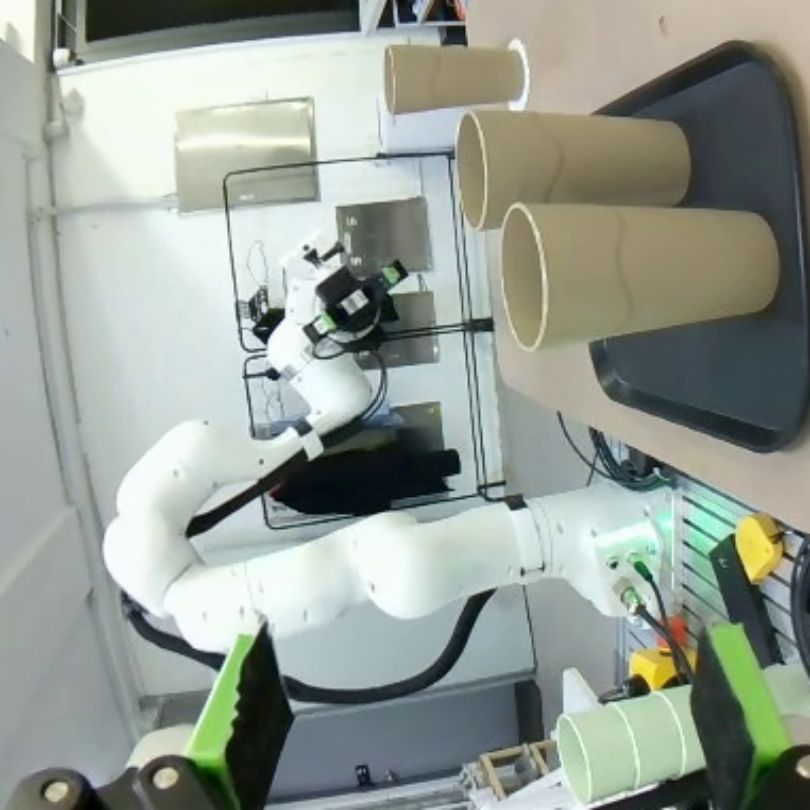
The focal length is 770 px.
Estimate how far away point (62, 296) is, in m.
3.948
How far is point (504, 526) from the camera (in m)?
0.969
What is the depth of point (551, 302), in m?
0.402
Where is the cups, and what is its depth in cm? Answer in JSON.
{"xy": [640, 275], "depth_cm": 41.4}
